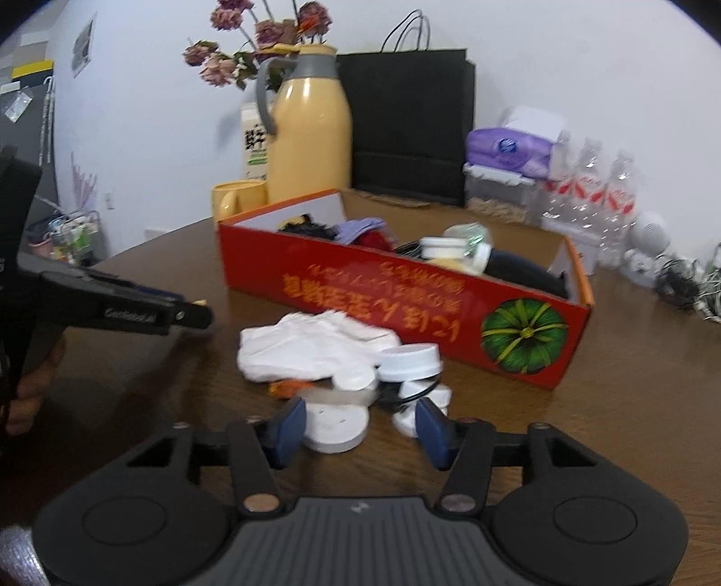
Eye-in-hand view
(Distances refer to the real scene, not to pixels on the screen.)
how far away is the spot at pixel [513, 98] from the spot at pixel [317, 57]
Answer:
About 35.9 centimeters apart.
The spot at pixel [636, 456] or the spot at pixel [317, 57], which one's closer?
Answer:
The spot at pixel [636, 456] is in front.
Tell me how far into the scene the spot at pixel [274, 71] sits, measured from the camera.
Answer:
The camera is 52.3 centimeters from the spot at pixel [274, 71].
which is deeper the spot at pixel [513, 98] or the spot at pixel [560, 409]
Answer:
The spot at pixel [513, 98] is more distant.
